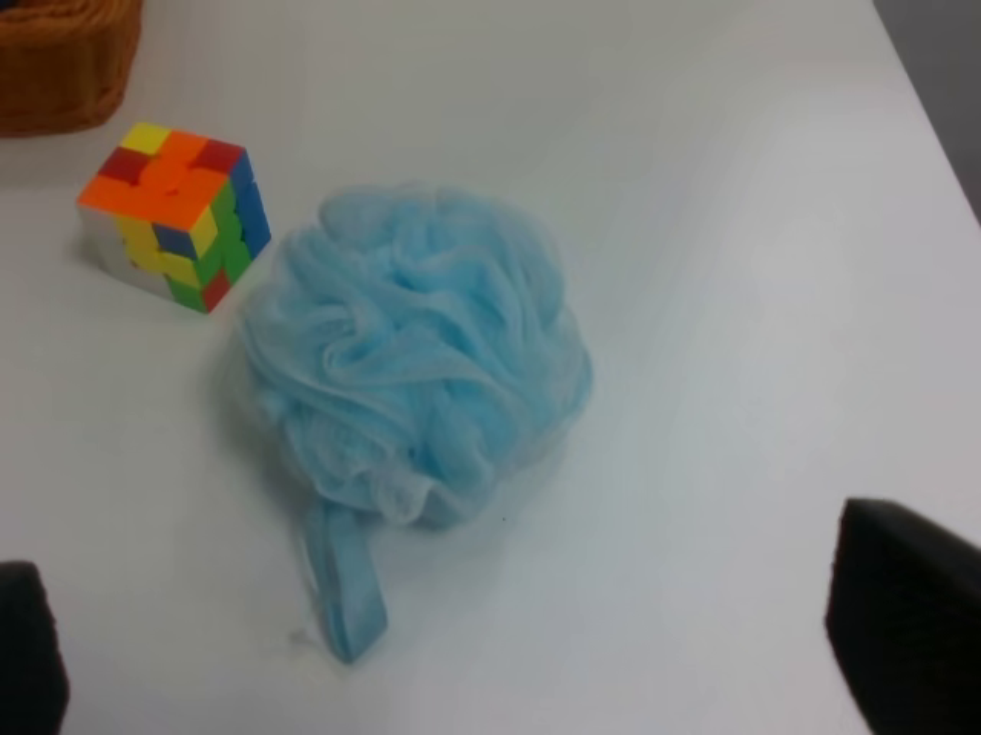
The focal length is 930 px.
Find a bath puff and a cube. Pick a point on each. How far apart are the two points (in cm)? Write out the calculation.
Bath puff: pixel (414, 351), depth ≈ 28.8 cm
Cube: pixel (175, 213), depth ≈ 34.8 cm
Gap across the image ≈ 10.7 cm
Depth gap = 34.8 - 28.8 = 6.0 cm
Distance = √(gap across the image² + depth gap²) = √(10.7² + 6.0²) = 12.3 cm
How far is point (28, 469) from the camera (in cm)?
34.0
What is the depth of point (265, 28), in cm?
51.3
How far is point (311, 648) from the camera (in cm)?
29.8
